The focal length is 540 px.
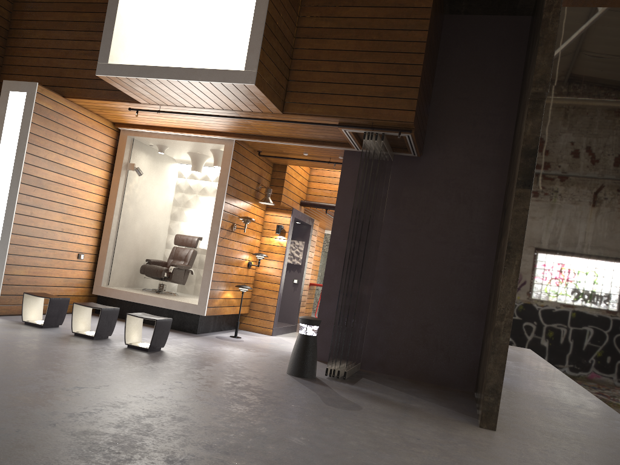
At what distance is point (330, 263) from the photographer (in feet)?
25.2

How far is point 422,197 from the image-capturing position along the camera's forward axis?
740cm

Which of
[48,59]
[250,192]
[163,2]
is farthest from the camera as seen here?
[250,192]

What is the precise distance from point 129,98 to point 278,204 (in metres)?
3.31

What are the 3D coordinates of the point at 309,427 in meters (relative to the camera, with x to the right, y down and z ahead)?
(0.00, 1.31, 4.20)

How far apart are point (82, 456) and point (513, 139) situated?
6171 millimetres

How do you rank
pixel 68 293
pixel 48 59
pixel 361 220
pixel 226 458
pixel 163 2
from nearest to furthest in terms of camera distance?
1. pixel 226 458
2. pixel 361 220
3. pixel 163 2
4. pixel 48 59
5. pixel 68 293

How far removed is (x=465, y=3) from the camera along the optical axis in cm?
715

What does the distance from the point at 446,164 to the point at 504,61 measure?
1566 mm

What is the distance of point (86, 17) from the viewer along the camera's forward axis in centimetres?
744

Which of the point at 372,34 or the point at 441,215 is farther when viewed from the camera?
the point at 441,215

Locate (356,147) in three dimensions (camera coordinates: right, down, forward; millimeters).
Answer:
(632, -1527, 7320)

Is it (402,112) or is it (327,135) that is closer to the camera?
(402,112)

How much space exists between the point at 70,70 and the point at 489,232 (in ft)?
20.2

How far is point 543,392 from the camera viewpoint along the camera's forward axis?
8097 mm

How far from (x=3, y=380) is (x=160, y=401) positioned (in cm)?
119

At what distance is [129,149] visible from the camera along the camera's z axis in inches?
343

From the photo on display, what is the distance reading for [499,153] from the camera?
23.5ft

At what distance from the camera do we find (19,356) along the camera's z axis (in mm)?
4953

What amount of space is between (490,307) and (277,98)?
351cm

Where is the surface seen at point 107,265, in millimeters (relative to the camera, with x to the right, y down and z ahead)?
(-3248, 99, 8601)

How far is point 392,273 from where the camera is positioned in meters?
7.44

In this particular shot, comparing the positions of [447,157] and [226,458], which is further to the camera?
[447,157]
